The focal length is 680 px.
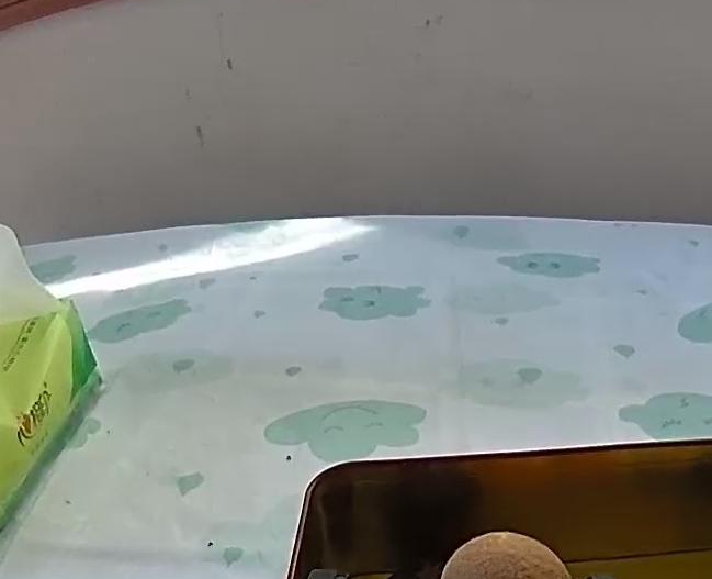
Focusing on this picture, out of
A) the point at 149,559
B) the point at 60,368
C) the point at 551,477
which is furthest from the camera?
the point at 60,368

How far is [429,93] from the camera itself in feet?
1.969

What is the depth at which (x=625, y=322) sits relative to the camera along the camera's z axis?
357mm

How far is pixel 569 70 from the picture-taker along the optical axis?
56.4 cm

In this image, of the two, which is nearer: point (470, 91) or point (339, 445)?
point (339, 445)

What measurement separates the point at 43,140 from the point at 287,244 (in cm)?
38.2

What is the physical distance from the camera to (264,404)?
12.33 inches

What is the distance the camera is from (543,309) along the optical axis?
1.238 feet

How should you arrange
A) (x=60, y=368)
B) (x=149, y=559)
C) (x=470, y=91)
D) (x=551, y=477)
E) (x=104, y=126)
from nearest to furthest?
(x=551, y=477) < (x=149, y=559) < (x=60, y=368) < (x=470, y=91) < (x=104, y=126)

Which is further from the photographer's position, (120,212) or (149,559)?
(120,212)

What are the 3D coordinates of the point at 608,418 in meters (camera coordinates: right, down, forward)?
(0.111, 0.055, 0.279)

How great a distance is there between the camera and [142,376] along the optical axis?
347 mm

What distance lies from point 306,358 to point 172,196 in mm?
402

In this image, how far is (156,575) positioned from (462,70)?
50.1 centimetres

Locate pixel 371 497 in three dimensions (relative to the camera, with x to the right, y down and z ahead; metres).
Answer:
(0.004, 0.060, 0.190)

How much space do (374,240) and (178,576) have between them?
0.312 m

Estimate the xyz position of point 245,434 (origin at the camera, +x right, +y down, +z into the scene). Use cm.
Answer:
(-5.0, 6.3, 29.2)

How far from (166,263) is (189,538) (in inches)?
11.43

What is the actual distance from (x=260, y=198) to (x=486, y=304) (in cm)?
34.8

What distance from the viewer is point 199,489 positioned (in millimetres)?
261

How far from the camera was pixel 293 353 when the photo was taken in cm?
35.5

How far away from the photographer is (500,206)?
626mm

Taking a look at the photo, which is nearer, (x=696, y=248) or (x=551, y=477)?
(x=551, y=477)
